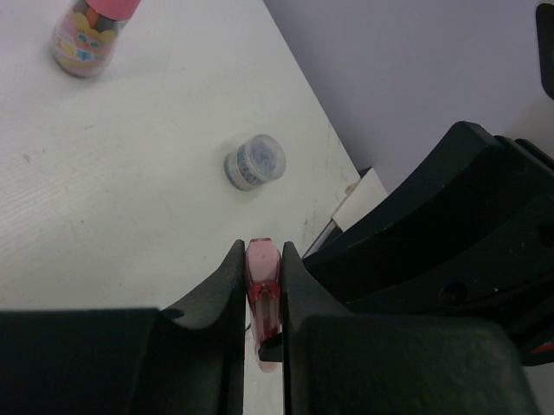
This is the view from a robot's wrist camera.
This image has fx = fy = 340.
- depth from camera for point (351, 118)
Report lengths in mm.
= 656
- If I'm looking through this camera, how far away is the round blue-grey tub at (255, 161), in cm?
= 40.5
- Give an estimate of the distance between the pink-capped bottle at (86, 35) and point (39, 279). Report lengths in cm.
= 20.7
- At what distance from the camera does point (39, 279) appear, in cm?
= 26.9
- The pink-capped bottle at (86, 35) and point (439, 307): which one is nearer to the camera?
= point (439, 307)
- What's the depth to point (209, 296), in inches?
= 3.5
